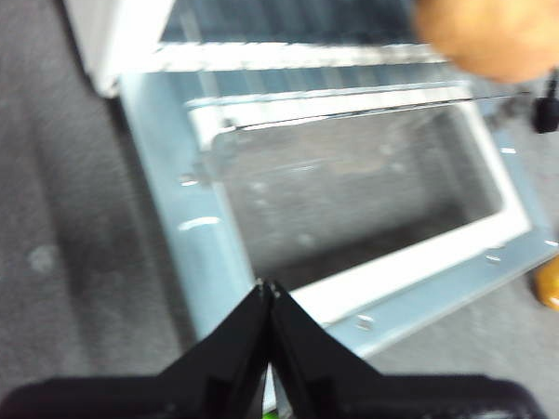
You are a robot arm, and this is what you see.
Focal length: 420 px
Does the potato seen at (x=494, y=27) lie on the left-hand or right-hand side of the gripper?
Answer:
right
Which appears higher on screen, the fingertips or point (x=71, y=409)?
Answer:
the fingertips
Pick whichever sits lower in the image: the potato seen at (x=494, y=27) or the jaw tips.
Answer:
the jaw tips
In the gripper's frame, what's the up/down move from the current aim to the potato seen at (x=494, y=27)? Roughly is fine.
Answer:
83 millimetres up
